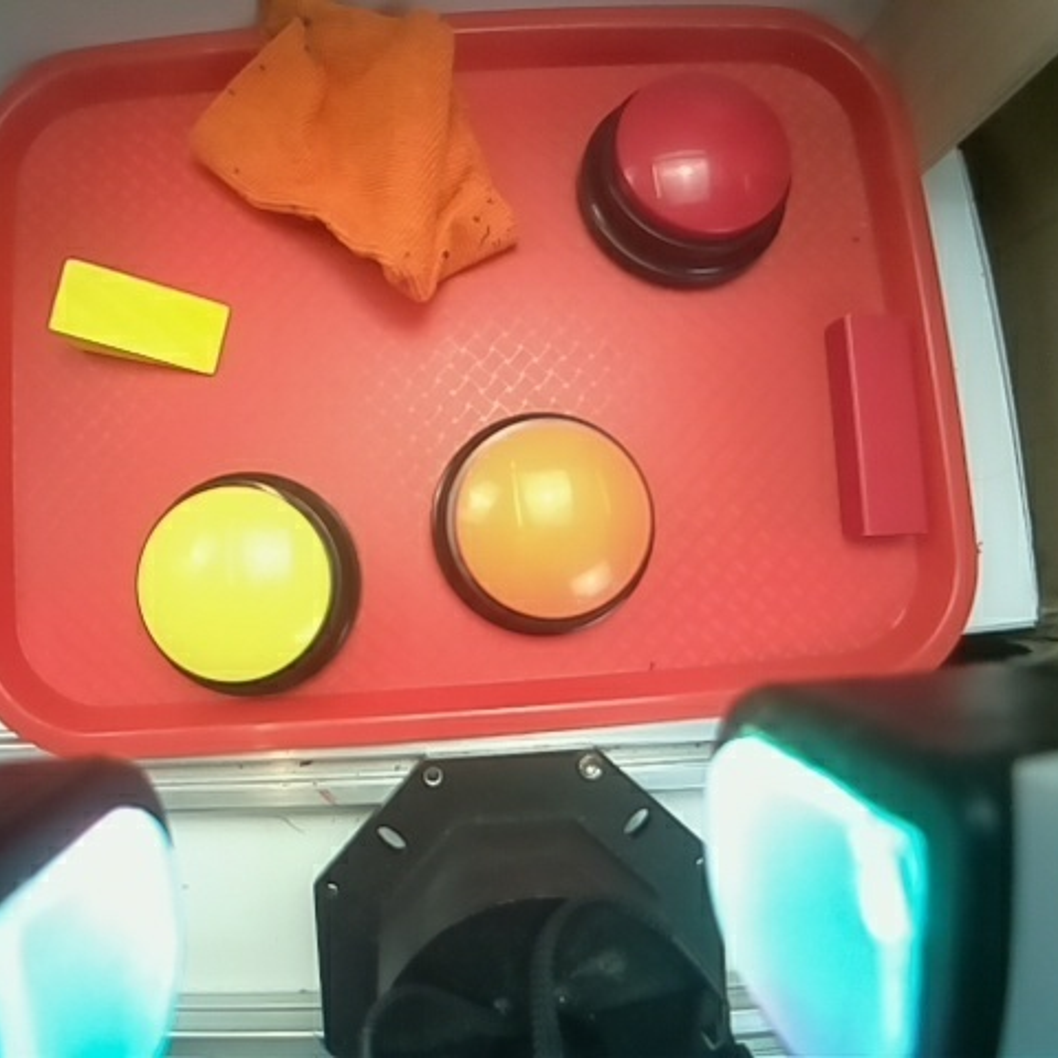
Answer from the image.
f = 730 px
lens-to-red-domed button near (x=693, y=175) distance (centimetres) = 27.5
the small yellow wedge-shaped block near (x=139, y=316) depth from viewpoint (centimetres) = 28.5
width (the orange-domed button near (x=545, y=519)) (centimetres) = 8.2
width across the small yellow wedge-shaped block near (x=139, y=316) (centimetres) = 3.2
required jaw opening for the red bar near (x=876, y=426) (centimetres) = 3.6
the crumpled orange cloth near (x=362, y=133) camera distance (centimetres) = 27.8
the yellow button near (x=241, y=578) depth value (centimetres) = 25.8
longest extent of the red bar near (x=876, y=426) (centimetres) = 9.1
